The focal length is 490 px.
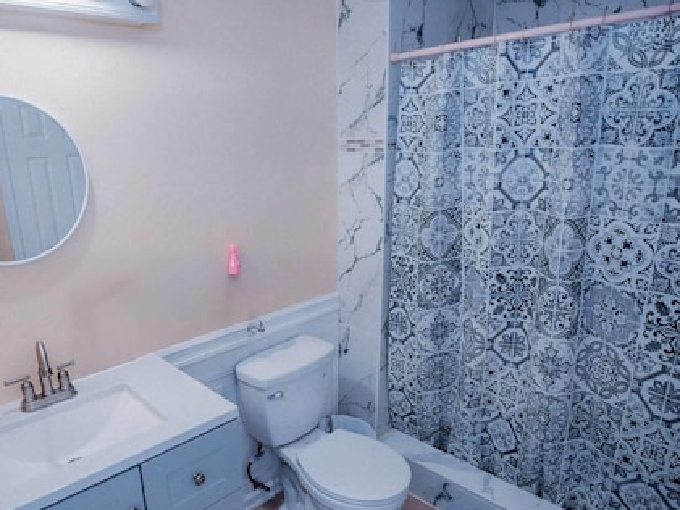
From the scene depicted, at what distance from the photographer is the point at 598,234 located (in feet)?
5.79

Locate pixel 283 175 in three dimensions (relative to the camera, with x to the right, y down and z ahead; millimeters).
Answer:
(-241, -327, 2041)

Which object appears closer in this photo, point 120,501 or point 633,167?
point 120,501

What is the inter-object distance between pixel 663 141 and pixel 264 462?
6.21 ft

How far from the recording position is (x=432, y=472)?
2188mm

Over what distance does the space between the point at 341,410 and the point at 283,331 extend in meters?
0.65

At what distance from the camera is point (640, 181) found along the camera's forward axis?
1661 millimetres

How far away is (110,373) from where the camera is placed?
5.15 feet

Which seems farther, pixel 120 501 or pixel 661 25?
pixel 661 25

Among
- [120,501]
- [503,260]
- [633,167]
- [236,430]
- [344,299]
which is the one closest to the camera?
[120,501]

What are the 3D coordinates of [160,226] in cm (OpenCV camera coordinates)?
(-63, -10, 166)

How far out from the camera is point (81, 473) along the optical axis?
1095 mm

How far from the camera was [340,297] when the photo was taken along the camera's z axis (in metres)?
2.39

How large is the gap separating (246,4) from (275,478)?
1.99 metres

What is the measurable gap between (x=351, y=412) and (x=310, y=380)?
591 mm

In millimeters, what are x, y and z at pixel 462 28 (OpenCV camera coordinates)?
(543, -1029, 2391)

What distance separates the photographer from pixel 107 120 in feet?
4.86

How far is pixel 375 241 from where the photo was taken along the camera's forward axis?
223 cm

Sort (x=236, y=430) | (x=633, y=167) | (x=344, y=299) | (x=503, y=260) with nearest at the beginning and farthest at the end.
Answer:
(x=236, y=430), (x=633, y=167), (x=503, y=260), (x=344, y=299)

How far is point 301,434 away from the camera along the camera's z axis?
1977mm

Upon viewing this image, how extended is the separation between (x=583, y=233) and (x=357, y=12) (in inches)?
48.0

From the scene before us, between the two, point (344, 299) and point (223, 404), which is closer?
point (223, 404)

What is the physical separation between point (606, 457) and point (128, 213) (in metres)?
1.89
